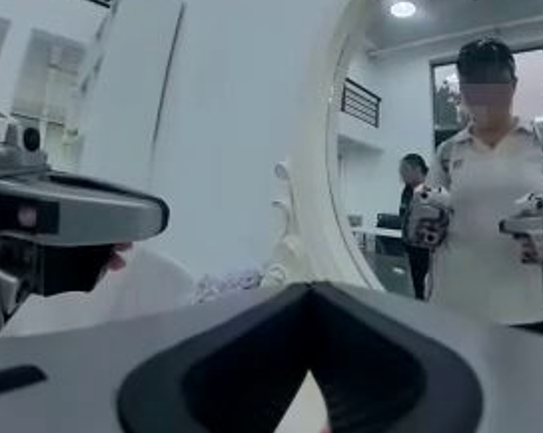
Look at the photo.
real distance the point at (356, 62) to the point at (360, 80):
3 cm.
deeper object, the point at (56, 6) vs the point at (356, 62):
The point at (56, 6).
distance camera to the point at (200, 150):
78 cm.
